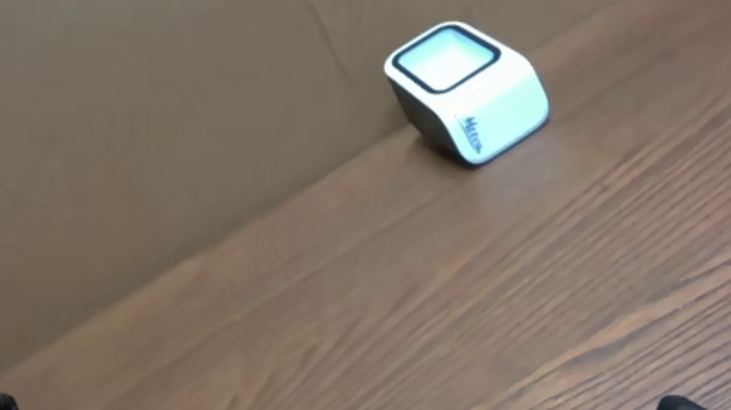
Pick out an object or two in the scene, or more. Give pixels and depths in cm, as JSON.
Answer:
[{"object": "scanner", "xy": [466, 90], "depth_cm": 49.3}]

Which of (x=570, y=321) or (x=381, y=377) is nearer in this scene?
(x=570, y=321)

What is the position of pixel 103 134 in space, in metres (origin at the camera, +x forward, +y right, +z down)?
(0.582, -0.263, -0.071)

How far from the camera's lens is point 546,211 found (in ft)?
1.369

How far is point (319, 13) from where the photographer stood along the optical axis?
59.7 cm

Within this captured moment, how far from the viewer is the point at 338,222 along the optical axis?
54.0 centimetres

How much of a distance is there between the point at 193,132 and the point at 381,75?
0.207m

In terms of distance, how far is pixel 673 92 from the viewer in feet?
1.537

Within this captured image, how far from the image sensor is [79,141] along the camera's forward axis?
1.898 ft

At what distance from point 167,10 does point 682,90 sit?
17.64 inches

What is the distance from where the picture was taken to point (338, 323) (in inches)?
16.39

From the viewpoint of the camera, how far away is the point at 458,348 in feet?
1.132

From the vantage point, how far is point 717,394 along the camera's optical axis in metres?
0.257

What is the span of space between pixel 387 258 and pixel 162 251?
0.996 feet

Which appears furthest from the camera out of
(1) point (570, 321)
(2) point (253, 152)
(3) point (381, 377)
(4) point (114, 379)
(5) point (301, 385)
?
(2) point (253, 152)

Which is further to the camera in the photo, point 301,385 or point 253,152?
point 253,152

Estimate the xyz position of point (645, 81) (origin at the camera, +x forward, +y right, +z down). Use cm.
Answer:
(50.0, 22.7, -10.0)

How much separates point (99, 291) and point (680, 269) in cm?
56.1
